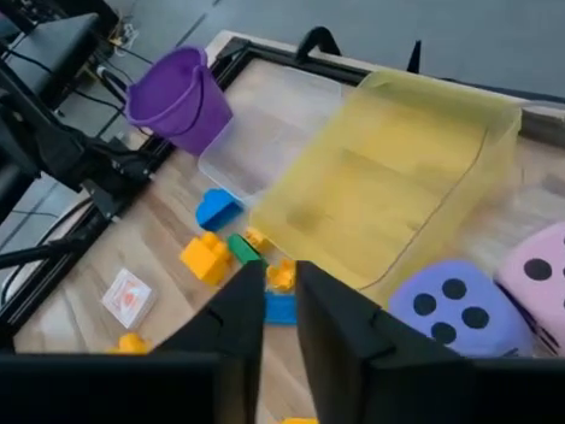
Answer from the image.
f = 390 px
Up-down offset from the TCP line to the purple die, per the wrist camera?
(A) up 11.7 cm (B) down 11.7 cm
(B)
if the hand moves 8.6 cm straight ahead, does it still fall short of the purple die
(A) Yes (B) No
(A)
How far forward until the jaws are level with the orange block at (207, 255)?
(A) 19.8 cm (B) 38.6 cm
(B)
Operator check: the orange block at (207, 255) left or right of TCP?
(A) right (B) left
(B)
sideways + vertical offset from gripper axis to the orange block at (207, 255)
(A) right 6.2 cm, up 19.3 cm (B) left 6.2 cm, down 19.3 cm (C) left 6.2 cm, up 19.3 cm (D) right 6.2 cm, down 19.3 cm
(B)
